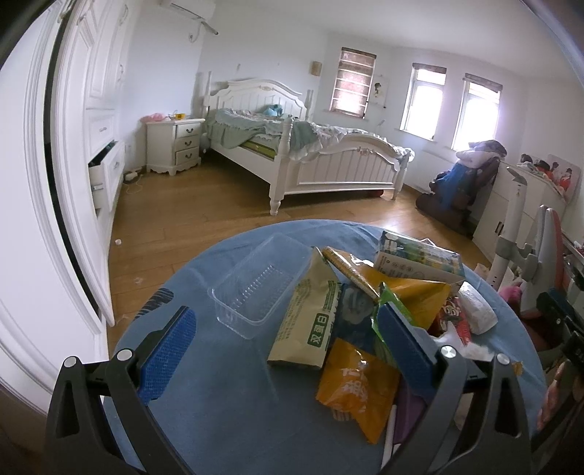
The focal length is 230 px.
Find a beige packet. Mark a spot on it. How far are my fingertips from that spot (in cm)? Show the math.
Where the fingertips would meet: pixel (287, 302), depth ~ 13.1 cm
Beige packet: pixel (310, 322), depth ~ 18.2 cm
Ahead = object depth - fingertip depth = 18.2 - 13.1 = 5.1 cm
Right of the fingertips ~ 1.9 cm
Down from the fingertips ~ 3.2 cm
Distance = sqrt(ahead**2 + right**2 + down**2) = sqrt(5.1**2 + 1.9**2 + 3.2**2) = 6.3 cm
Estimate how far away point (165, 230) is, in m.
1.264
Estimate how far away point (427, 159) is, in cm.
291.0
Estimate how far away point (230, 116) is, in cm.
227.0
